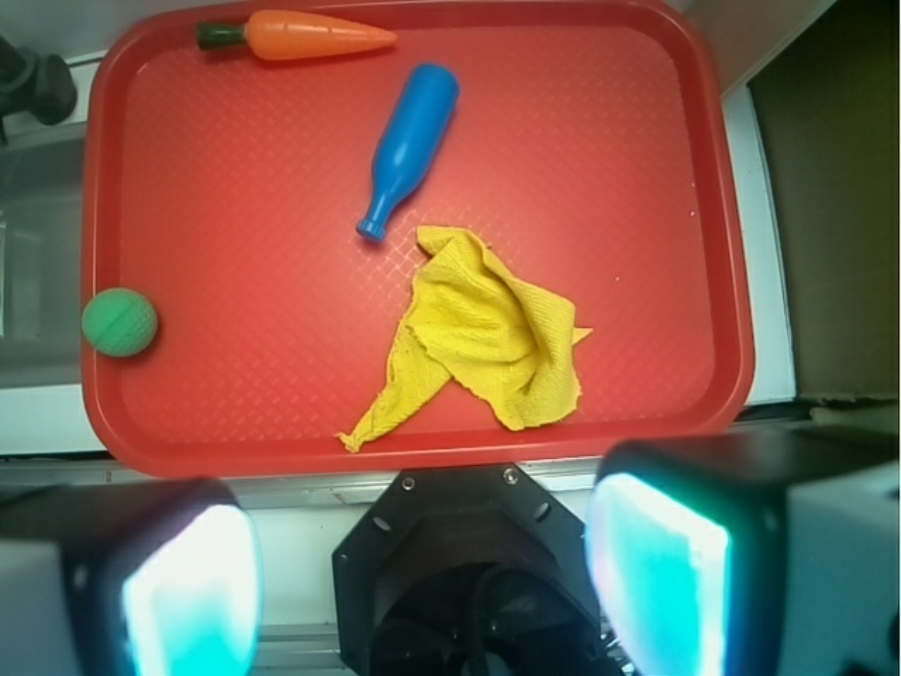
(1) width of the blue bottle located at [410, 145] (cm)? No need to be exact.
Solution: 3
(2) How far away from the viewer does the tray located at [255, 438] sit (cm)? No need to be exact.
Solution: 29
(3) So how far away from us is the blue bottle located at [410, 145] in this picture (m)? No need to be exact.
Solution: 0.27
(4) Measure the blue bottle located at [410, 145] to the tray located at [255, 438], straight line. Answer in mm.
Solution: 202
